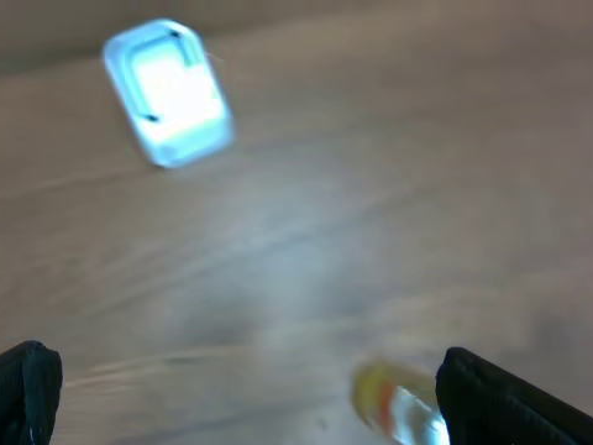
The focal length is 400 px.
In end-effector coordinates, the vertical delta from the gripper's pointing axis to the white scanner is 13 millimeters up.
In the pointing direction, the distance still to close between the jaws and the white scanner is 355 millimeters.
With respect to the gripper tips, the lateral displacement of the white scanner is 79 millimeters to the left.
